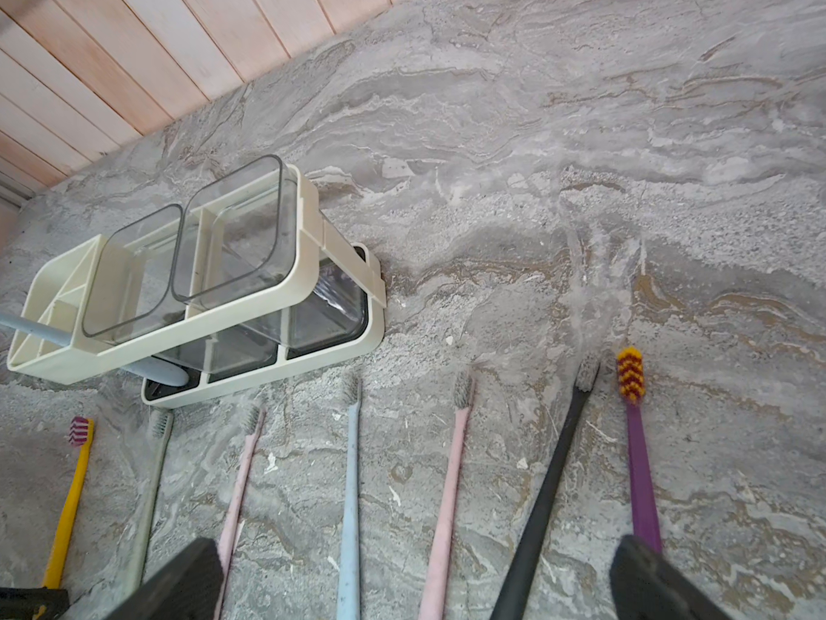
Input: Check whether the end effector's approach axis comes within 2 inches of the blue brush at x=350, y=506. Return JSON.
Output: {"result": false}
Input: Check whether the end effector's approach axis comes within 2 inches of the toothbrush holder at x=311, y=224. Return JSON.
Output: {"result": false}
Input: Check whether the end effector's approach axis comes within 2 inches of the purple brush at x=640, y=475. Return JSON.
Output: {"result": false}
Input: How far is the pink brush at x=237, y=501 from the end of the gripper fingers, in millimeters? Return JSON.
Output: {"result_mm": 250}
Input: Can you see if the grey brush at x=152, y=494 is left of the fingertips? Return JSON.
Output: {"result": true}
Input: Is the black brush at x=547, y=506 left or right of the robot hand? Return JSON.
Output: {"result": "right"}
